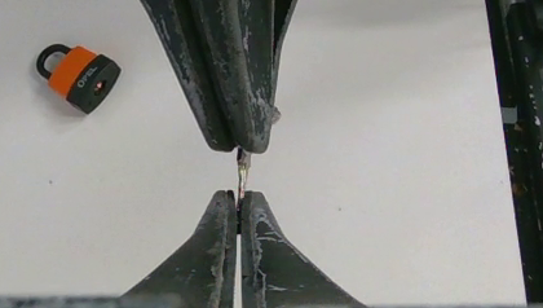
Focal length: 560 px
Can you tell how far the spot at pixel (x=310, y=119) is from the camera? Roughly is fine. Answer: Around 417 mm.
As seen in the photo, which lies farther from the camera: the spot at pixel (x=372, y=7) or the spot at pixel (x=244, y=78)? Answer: The spot at pixel (x=372, y=7).
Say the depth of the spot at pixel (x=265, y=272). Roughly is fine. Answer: Around 91 mm.
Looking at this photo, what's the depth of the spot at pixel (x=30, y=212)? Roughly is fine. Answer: Around 415 mm.
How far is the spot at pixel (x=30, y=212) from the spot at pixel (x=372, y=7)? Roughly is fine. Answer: Around 311 mm.
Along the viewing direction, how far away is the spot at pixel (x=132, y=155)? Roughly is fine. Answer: Around 422 mm.
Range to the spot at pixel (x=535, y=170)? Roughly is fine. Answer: Around 389 mm.
